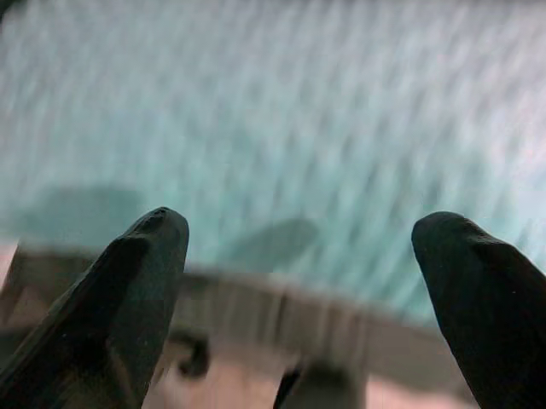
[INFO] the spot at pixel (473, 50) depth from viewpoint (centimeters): 15
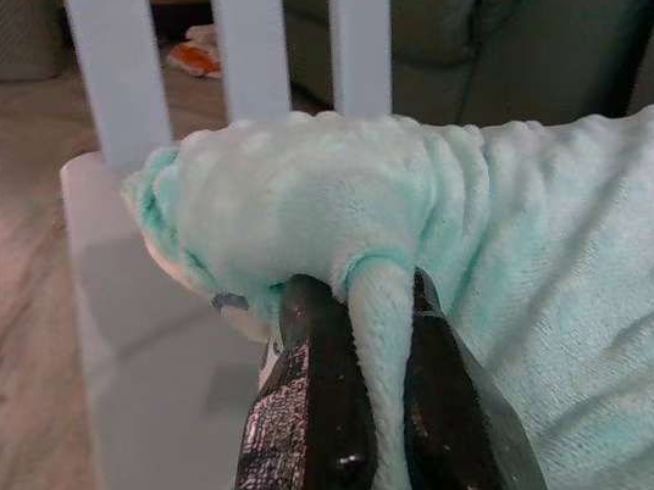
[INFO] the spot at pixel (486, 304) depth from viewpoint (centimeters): 11
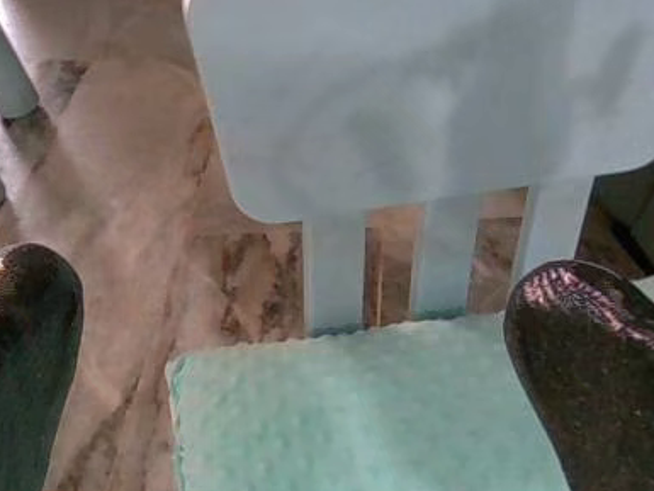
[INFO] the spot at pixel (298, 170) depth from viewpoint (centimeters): 47
